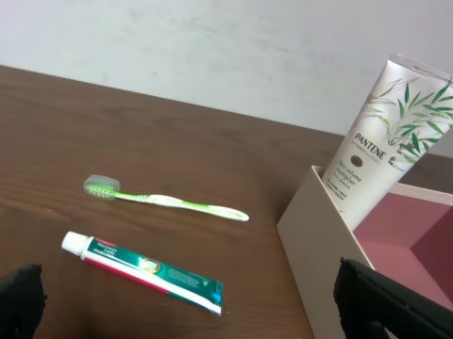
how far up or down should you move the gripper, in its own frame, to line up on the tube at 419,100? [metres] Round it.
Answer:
0.02 metres up
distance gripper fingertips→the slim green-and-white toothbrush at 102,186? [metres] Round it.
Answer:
Roughly 0.25 metres
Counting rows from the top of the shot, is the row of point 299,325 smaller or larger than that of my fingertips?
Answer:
Larger
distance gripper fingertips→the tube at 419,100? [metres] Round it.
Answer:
Roughly 0.23 metres
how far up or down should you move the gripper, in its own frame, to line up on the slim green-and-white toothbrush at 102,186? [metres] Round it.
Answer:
0.09 metres down
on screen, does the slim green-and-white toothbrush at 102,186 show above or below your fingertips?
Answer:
Above
